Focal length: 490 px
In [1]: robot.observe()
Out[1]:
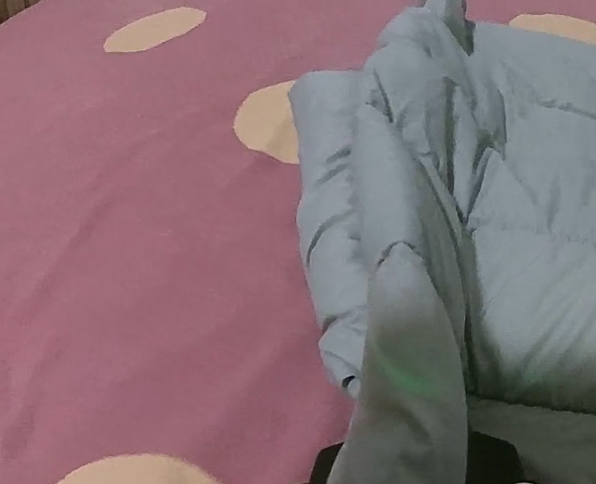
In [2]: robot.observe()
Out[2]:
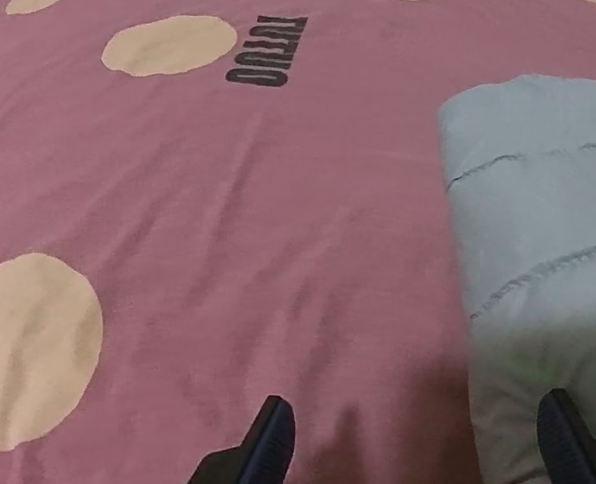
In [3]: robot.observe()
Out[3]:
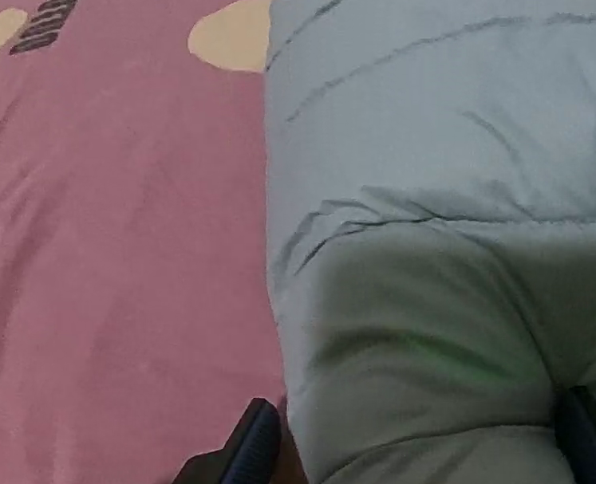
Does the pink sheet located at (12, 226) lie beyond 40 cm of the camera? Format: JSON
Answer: {"result": false}
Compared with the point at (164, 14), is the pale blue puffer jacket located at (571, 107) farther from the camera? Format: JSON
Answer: {"result": false}
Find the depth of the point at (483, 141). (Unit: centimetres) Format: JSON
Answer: {"result_cm": 9.3}
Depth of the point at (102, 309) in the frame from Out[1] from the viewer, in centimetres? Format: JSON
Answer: {"result_cm": 19.4}
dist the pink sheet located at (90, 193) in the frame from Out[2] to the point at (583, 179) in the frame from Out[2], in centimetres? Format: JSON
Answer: {"result_cm": 21.3}
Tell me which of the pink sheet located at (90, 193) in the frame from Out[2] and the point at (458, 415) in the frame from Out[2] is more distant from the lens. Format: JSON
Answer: {"result": "pink sheet located at (90, 193) in the frame from Out[2]"}
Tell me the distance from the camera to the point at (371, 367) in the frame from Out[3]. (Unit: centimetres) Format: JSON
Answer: {"result_cm": 8.9}
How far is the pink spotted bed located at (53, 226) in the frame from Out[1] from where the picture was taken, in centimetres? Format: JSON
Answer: {"result_cm": 23.8}
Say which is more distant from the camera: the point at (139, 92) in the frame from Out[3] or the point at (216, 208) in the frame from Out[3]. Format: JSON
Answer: {"result": "point at (139, 92) in the frame from Out[3]"}
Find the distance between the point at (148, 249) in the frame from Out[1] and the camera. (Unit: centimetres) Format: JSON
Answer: {"result_cm": 21.4}
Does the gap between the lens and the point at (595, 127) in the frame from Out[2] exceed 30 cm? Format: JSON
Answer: {"result": false}
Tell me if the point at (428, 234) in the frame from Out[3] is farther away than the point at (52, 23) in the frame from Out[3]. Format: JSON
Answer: {"result": false}
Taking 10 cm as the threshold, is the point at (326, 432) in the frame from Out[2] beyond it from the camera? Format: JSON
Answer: {"result": true}
